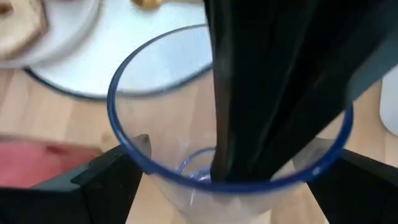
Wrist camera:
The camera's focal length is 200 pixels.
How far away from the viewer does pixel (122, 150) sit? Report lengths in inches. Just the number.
3.3
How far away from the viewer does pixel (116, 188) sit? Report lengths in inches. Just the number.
3.0
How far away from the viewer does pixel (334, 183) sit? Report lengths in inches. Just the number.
3.0
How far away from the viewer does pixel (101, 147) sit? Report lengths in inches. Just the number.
8.8
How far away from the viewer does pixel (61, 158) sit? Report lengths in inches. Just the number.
5.9
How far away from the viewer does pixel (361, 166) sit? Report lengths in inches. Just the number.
2.6
